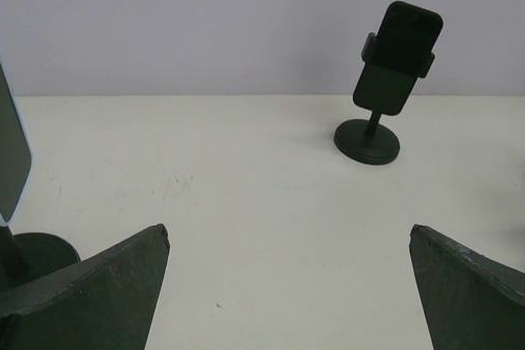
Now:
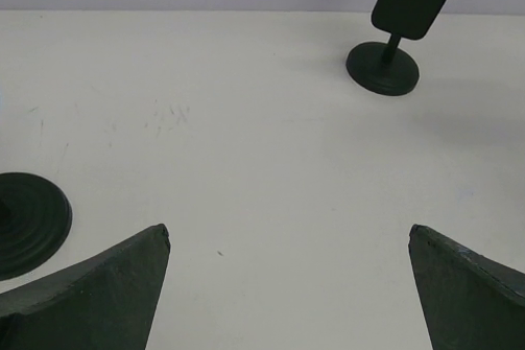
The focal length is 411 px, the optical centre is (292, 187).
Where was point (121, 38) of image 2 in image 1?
[134, 118]
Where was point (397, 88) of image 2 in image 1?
[380, 158]
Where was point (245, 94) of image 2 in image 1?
[243, 165]
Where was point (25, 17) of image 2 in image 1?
[51, 102]
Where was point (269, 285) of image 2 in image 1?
[265, 335]
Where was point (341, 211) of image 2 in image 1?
[332, 267]
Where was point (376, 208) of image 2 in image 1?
[364, 264]
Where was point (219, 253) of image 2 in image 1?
[218, 305]
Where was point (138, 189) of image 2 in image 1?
hidden
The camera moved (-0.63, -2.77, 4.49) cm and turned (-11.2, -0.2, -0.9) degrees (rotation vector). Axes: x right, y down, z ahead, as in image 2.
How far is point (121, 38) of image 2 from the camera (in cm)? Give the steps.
In image 1: (134, 118)
Lens distortion: small
With the camera's turn undone = (134, 118) rotated by (11.2, 0.2, 0.9) degrees = (129, 29)
Parallax in y = 29 - 38 = -9 px, too small to triangulate
Depth by eye ~ 58.1 cm
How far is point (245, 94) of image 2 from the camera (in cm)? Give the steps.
In image 1: (243, 165)
Lens distortion: small
With the camera's turn undone = (243, 165) rotated by (11.2, 0.2, 0.9) degrees = (244, 82)
Parallax in y = 82 - 94 = -12 px
Pixels from centre = 82 - 187 = -105 px
Depth = (focal length * move down - pixels from centre * move ahead) / parallax = (411 * (-2.77) - (-105) * 4.49) / (-12) = (-1138.47 - (-471.45)) / (-12) = -667.02 / (-12) = 55.6 cm
